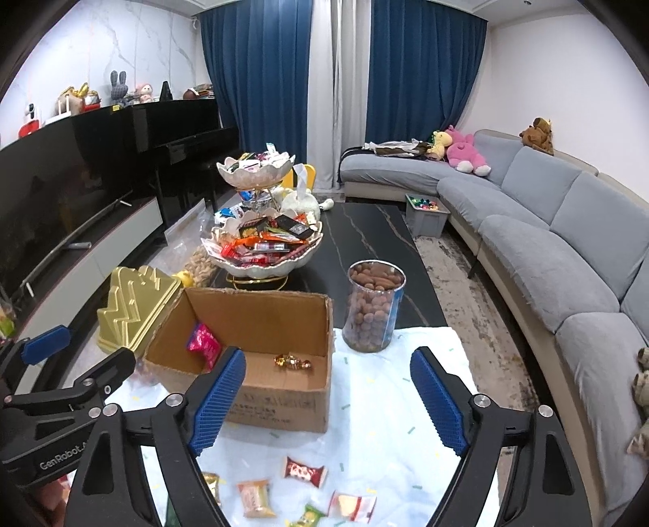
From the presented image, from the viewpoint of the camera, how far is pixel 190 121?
5.611 ft

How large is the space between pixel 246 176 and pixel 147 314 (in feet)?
1.16

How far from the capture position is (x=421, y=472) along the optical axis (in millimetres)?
258

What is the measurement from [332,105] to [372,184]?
1055mm

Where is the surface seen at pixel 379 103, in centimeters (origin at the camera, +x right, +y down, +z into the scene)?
(51.3, -175.4, 202.2)

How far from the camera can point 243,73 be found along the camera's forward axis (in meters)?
1.80

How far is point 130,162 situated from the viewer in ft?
3.94

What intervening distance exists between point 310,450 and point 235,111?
2.79 meters

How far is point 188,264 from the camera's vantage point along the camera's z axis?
61.4 cm

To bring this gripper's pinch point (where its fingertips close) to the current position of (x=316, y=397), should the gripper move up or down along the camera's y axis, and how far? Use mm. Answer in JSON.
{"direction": "down", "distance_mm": 82}

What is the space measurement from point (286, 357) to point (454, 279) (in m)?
1.18

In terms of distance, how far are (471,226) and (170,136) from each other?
227.9cm

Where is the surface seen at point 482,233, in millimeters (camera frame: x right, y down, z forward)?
(763, -223, 1055)

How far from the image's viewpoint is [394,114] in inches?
81.97

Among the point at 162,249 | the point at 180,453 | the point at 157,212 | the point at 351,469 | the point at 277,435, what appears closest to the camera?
the point at 180,453

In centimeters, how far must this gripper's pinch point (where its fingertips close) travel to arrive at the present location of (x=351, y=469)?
27.2

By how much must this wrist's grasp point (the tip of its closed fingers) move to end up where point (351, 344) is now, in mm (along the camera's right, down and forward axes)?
(40, 83, 314)

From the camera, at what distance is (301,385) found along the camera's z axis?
1.224ft

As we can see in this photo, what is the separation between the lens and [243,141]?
88.18 inches

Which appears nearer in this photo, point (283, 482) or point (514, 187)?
point (283, 482)

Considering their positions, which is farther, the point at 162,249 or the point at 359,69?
the point at 359,69

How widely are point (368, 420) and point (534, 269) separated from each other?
81.7 centimetres

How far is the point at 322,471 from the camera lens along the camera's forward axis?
0.860ft

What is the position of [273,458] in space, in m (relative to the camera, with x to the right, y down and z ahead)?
(-0.078, 0.256, 0.283)

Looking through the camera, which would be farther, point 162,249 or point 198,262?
point 162,249

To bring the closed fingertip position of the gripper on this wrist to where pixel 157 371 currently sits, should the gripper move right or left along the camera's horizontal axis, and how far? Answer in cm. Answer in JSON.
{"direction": "left", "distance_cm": 21.1}

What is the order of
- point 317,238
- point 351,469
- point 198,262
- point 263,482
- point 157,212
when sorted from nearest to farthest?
1. point 263,482
2. point 351,469
3. point 317,238
4. point 198,262
5. point 157,212
